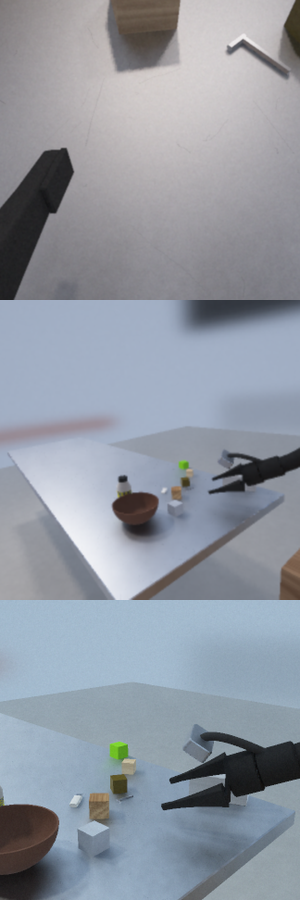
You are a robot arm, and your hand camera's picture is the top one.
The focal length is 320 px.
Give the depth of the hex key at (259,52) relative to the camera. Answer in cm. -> 16.8
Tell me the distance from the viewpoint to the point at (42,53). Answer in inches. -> 6.6
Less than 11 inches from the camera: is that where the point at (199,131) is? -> yes
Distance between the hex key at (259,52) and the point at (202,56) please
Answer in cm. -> 3.2
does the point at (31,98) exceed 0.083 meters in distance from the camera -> yes
